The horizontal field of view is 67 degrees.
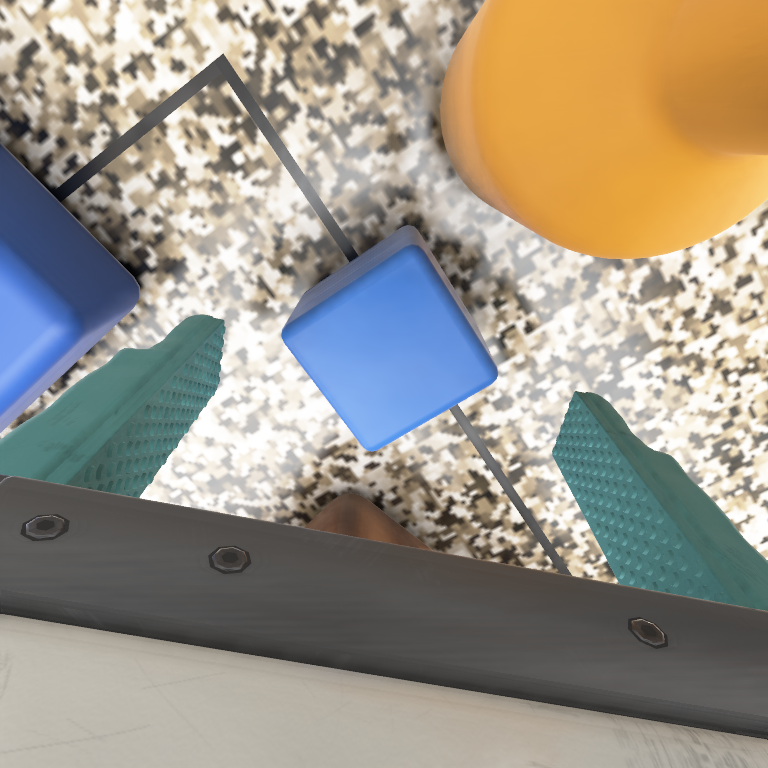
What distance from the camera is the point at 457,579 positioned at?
0.235 feet

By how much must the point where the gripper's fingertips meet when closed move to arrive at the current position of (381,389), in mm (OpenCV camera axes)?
(-4, 0, -9)

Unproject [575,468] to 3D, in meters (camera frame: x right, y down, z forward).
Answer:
(0.057, 0.025, 0.172)

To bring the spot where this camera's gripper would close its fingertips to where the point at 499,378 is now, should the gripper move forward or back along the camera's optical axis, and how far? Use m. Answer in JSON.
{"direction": "forward", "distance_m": 0.043}

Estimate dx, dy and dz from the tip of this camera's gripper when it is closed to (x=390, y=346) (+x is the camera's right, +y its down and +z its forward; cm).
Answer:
(-0.2, -1.3, -1.4)

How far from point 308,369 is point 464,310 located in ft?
0.176

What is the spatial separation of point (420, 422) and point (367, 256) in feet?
0.190

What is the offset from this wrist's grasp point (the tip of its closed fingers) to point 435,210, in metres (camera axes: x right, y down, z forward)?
(0.015, -0.063, 0.019)

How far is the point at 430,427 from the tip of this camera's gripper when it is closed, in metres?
0.056

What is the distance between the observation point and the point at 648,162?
9.4 cm

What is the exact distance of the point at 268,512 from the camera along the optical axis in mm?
254

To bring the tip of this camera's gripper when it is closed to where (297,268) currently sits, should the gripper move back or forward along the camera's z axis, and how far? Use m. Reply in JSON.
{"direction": "forward", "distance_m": 0.028}

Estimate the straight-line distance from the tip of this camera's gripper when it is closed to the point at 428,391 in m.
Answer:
0.013

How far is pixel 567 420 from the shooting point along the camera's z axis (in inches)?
7.28

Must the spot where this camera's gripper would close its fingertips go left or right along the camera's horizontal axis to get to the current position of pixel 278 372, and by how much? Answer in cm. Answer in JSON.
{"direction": "left", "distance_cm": 4.5}

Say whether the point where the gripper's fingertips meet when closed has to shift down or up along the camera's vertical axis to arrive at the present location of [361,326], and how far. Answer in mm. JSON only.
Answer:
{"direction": "up", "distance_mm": 19}

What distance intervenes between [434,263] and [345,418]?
55mm

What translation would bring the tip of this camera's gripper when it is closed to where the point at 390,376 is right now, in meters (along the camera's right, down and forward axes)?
(-0.002, -0.004, -0.010)

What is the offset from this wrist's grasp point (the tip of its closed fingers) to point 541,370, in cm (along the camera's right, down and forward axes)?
(5.8, -0.7, 4.2)

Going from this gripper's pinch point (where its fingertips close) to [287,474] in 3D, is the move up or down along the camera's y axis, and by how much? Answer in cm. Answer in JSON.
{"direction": "down", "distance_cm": 3.7}
